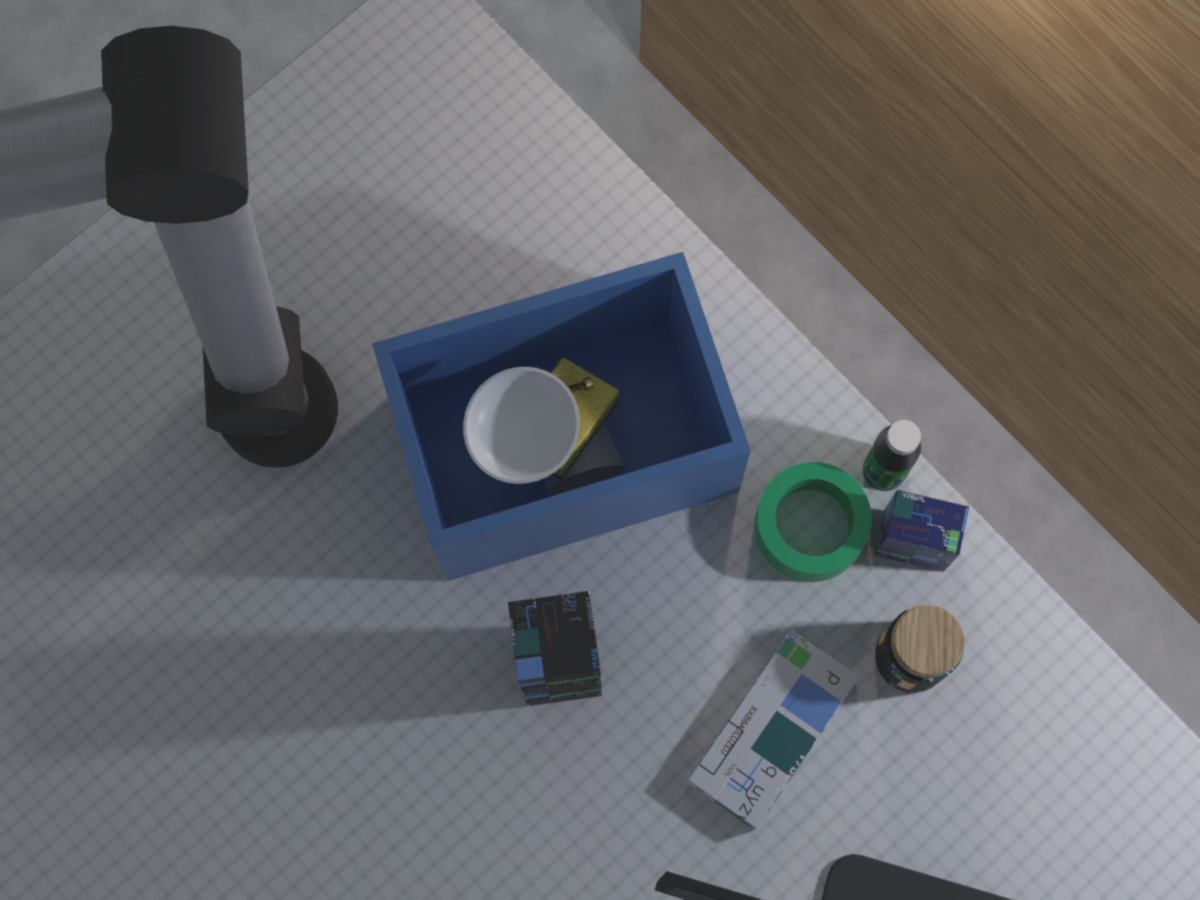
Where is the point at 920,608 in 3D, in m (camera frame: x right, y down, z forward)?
(0.293, 0.145, 1.742)

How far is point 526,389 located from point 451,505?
16.7 cm

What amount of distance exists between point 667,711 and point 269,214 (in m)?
0.651

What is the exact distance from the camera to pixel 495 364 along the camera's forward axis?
187.8cm

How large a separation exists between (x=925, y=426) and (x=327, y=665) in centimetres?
112.4

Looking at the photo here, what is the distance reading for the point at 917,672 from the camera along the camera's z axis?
5.672 ft

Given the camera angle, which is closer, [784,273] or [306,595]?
[306,595]

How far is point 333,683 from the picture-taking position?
1.841 meters

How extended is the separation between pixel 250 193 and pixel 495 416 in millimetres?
394

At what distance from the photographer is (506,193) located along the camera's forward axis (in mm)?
1962

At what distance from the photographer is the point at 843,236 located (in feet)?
8.677

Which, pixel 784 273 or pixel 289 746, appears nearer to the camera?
pixel 289 746

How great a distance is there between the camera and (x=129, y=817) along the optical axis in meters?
1.812

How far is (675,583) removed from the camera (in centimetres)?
186.2

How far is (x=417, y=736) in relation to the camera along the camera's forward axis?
5.998ft

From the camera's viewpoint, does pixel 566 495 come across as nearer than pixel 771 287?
Yes

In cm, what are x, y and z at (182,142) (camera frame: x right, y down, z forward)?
(-26.2, -19.3, 119.4)
